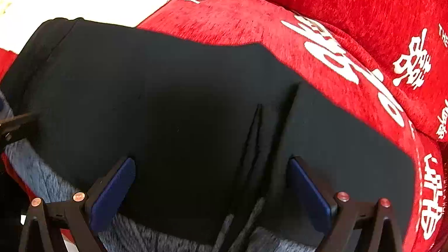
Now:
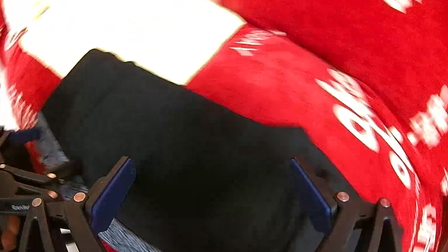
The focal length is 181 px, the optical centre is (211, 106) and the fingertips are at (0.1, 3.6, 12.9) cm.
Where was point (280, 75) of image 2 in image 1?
[235, 14]
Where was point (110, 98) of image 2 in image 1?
[61, 50]
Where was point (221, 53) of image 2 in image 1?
[171, 4]
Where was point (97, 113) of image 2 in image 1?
[50, 67]
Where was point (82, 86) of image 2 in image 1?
[35, 49]
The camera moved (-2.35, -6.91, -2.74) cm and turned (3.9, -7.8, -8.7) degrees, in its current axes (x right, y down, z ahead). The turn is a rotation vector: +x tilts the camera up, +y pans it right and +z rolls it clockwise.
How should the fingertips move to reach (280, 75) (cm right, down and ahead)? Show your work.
Same point in image 1: (235, 14)
Lens distortion: too large to triangulate
Estimated depth ≈ 29.9 cm
Right of the camera ≈ 12.1 cm
Down from the camera ≈ -5.5 cm
Offset = (right, down, depth) − fingertips = (12.1, -5.5, 29.9) − (0.1, 3.6, 12.9) = (12.0, -9.1, 17.0) cm
Is that point where the fingertips would close? no
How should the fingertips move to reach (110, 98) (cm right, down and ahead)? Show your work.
Same point in image 1: (61, 50)
Lens distortion: too large to triangulate
Estimated depth ≈ 20.0 cm
Right of the camera ≈ -12.6 cm
Down from the camera ≈ -1.0 cm
Offset = (right, down, depth) − fingertips = (-12.6, -1.0, 20.0) − (0.1, 3.6, 12.9) = (-12.7, -4.6, 7.1) cm
Is that point where the fingertips would close? no
